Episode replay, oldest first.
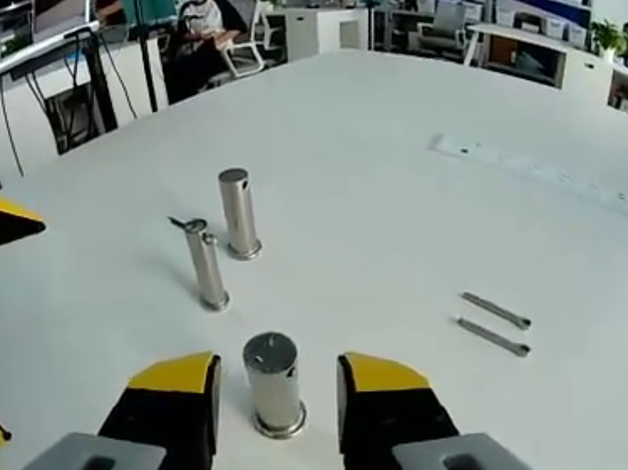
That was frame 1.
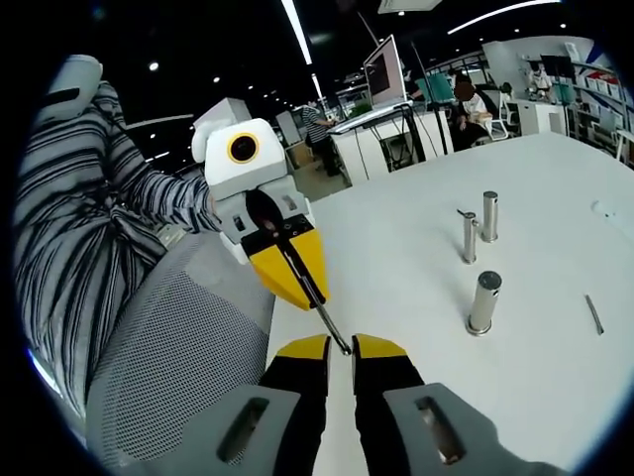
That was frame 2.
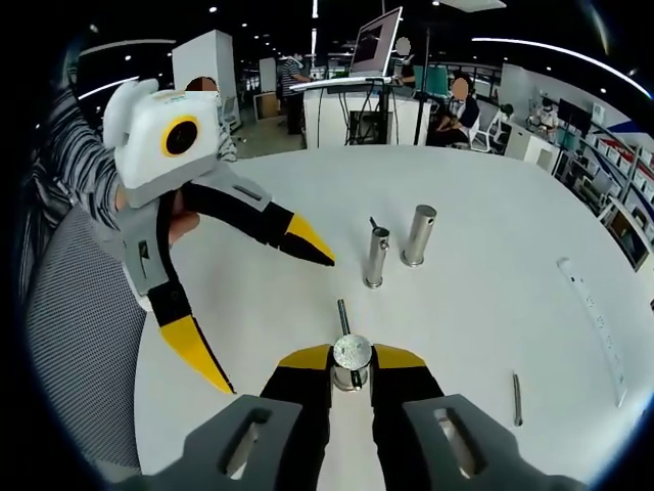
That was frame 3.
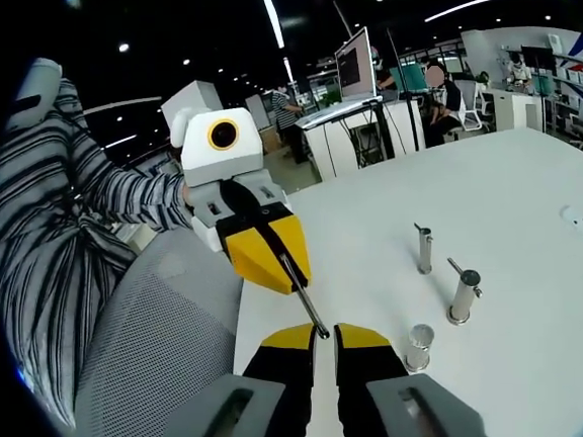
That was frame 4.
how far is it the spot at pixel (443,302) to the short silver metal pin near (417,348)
10.3 cm

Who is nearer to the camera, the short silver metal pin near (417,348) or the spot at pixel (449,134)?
the short silver metal pin near (417,348)

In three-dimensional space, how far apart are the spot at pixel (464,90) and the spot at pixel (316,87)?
319.7 cm

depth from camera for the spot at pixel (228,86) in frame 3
248.9 cm

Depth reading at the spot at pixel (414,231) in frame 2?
30.0 cm

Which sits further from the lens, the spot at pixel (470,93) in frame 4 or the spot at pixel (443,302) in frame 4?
the spot at pixel (470,93) in frame 4

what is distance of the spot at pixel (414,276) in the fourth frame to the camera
22.3 cm

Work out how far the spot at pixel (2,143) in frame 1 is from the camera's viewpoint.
126.7 cm

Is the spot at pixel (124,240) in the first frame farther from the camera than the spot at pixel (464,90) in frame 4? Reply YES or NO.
NO

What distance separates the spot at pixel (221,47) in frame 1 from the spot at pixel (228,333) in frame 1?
229.5 cm

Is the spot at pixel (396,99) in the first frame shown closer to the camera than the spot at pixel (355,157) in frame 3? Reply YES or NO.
NO

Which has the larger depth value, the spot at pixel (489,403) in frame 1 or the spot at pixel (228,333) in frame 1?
the spot at pixel (228,333) in frame 1

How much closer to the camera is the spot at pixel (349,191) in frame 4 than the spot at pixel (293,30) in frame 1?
253.8 cm

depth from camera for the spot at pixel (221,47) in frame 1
202.7 cm

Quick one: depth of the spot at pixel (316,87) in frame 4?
397.7 cm

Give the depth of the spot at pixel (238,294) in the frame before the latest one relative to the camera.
19.3 cm

